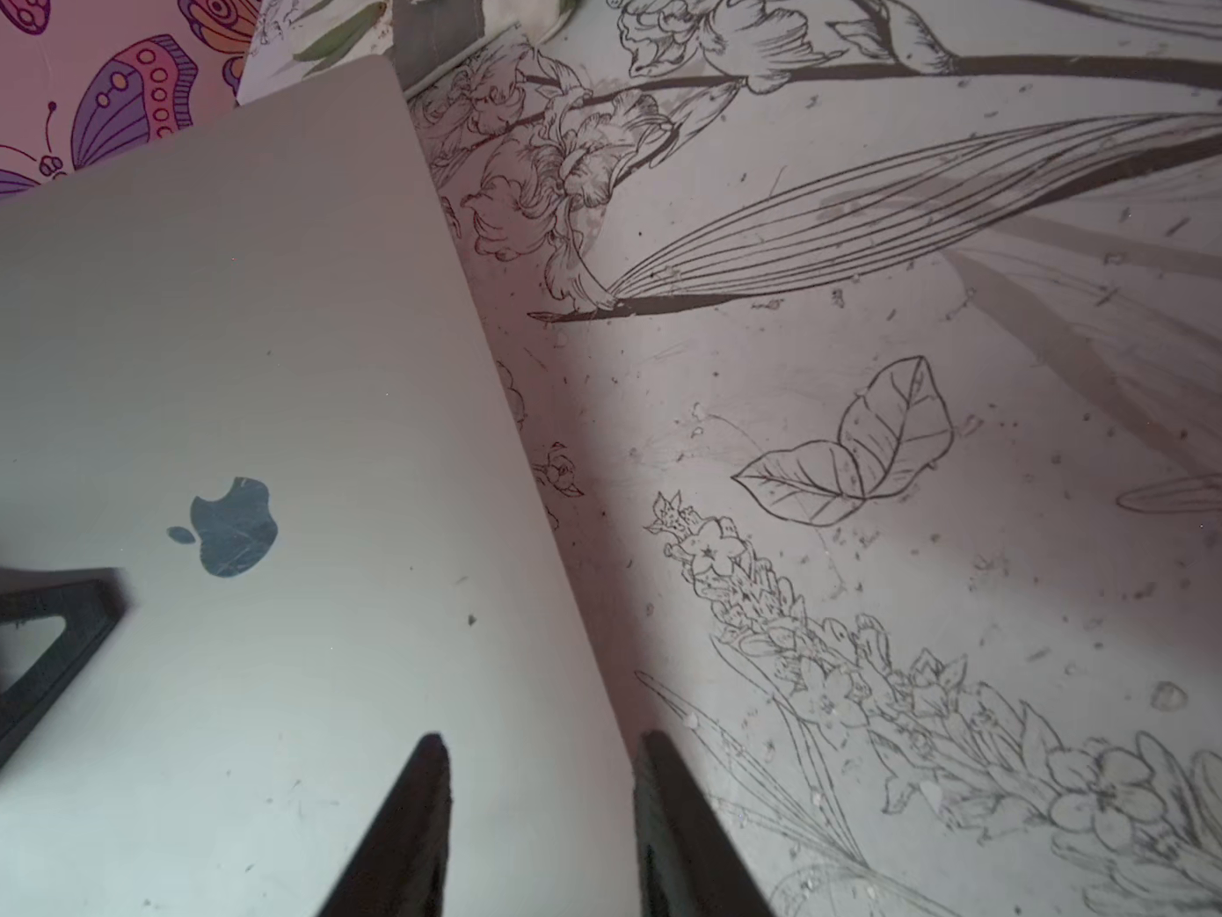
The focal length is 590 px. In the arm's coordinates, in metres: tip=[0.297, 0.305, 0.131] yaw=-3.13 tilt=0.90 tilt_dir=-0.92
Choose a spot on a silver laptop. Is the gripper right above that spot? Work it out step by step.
Silver laptop: at (212, 410)
Spot straight below the gripper: (775, 672)
Gap right in the picture ≈ -0.166 m
Gap up in the picture ≈ 0.084 m
Picture right, in the arm's axes = (cos(yaw), sin(yaw)) = (cos(-3.13), sin(-3.13)) = (-1.000, -0.012)
Picture up, in the arm's axes = (-sin(yaw), cos(yaw)) = (0.012, -1.000)
Move = gap right × picture right + gap up × picture up = -0.166 × (-1.000, -0.012) + 0.084 × (0.012, -1.000) = (0.167, -0.082) m
Goal = tip + move = (0.297, 0.305) + (0.167, -0.082) = (0.464, 0.223) m
Distance to move = √(0.167² + (-0.082)²) = 0.186 m
Lined up (within 0.02 m)? 0.186 ≥ 0.02, so no
